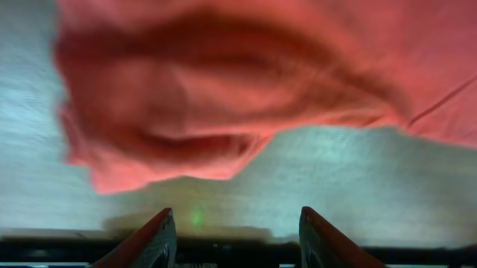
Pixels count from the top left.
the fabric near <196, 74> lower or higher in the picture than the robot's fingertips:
Higher.
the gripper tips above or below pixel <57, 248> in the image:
Above.
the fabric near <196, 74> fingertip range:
8 centimetres.
